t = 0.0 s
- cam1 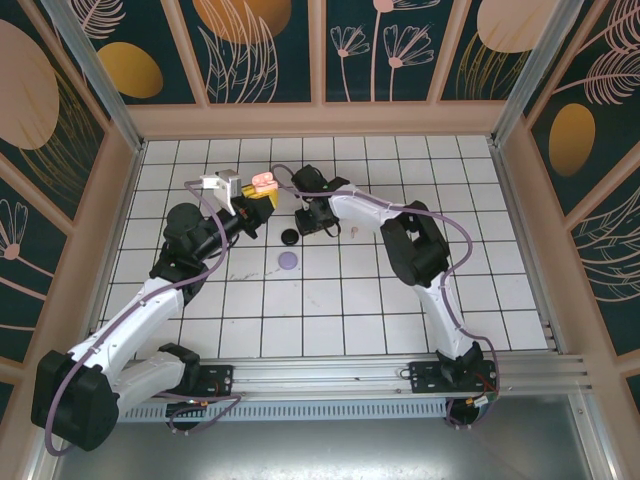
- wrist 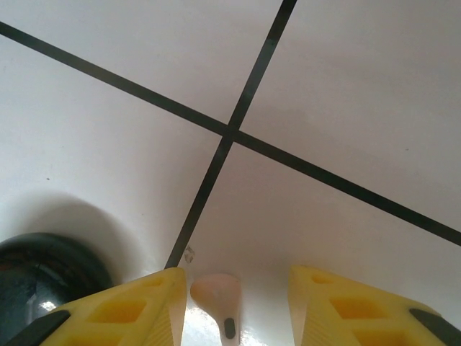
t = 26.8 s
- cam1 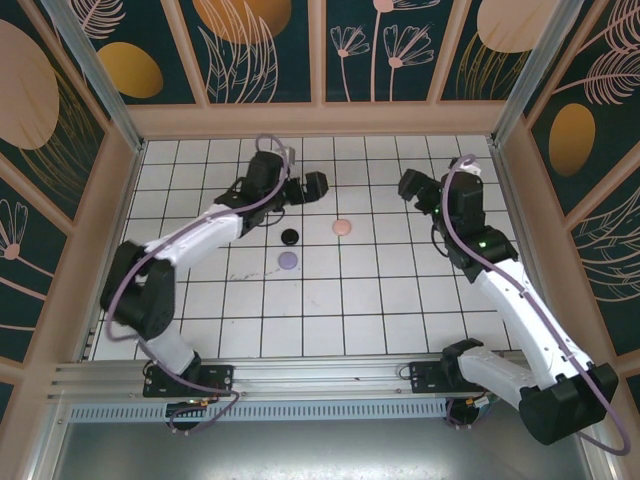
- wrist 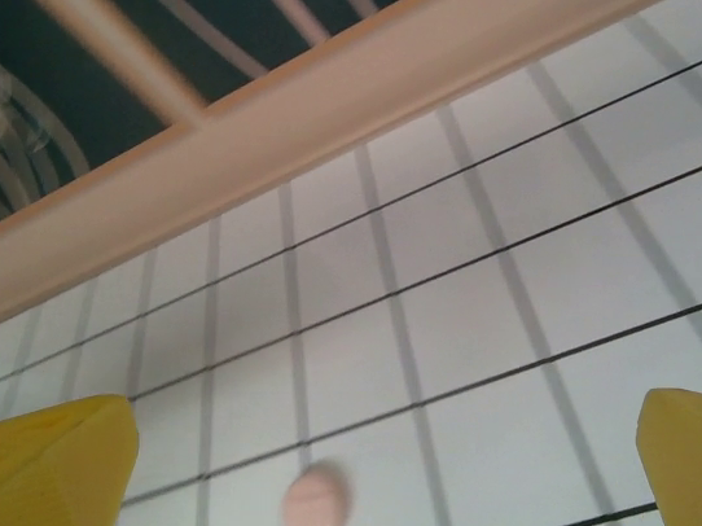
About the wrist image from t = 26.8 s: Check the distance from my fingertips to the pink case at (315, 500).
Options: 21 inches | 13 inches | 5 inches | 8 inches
13 inches

